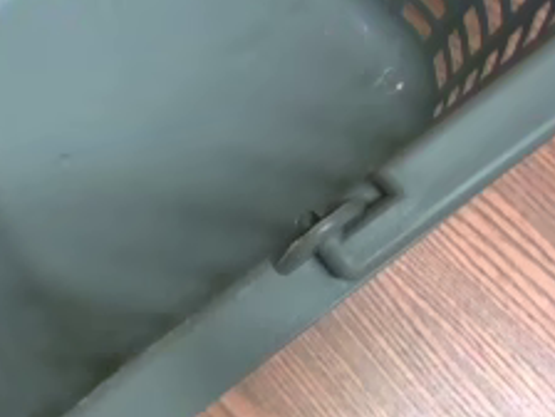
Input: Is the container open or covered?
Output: The container is open, with its inside in view.
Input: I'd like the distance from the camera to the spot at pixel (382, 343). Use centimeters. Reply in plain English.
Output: Measured from the camera, the spot at pixel (382, 343) is 43.7 cm away.
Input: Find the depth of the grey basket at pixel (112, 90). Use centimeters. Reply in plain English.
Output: The distance between the lens and the grey basket at pixel (112, 90) is 43.6 cm.
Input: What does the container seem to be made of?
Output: It seems to be made of plastic.
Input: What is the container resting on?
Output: It is on a surface with a reddish-brown wood grain look.
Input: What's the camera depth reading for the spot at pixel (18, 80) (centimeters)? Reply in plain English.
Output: The spot at pixel (18, 80) lies at roughly 43.6 cm from the camera.
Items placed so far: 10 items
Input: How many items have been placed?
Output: 10 items
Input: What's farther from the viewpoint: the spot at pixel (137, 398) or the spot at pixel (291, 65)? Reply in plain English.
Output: Checking the spot at pixel (137, 398) against the spot at pixel (291, 65), the farther from the camera turns out to be the spot at pixel (291, 65).
